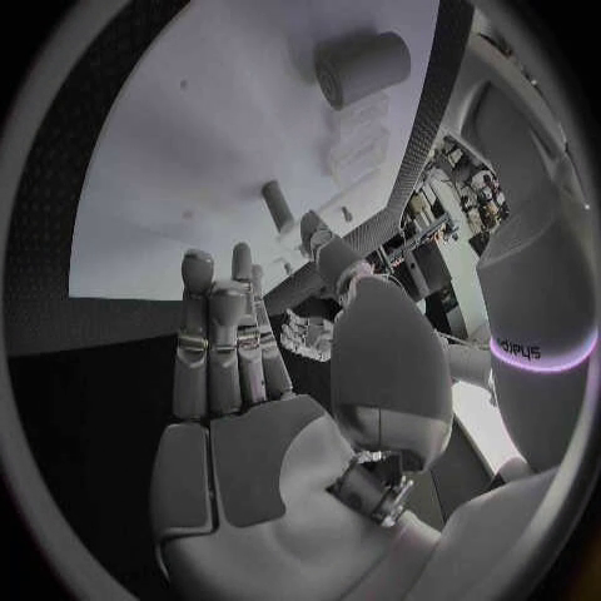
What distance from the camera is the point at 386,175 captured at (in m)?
0.224

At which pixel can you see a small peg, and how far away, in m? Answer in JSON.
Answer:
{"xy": [278, 204], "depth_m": 0.127}

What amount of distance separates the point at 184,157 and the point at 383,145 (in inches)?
8.26

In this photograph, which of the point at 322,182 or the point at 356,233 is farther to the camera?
the point at 356,233

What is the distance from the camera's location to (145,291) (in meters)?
0.159

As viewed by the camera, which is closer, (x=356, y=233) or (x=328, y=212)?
(x=328, y=212)

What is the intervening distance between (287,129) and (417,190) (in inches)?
60.04

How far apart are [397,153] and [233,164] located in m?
0.225

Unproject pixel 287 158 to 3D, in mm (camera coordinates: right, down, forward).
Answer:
(-8, -100, 128)

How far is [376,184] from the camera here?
9.05 inches

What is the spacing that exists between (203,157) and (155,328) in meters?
0.279

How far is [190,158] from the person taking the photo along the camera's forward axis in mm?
83

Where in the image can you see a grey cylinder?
(364,69)

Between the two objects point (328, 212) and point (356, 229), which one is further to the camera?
point (356, 229)

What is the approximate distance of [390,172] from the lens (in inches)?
8.63

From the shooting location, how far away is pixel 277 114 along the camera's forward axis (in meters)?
0.090

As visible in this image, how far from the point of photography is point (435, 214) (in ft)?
3.793

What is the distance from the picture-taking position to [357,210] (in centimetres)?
28.1

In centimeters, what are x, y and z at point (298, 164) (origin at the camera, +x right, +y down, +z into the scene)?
(0.2, -10.3, 14.0)
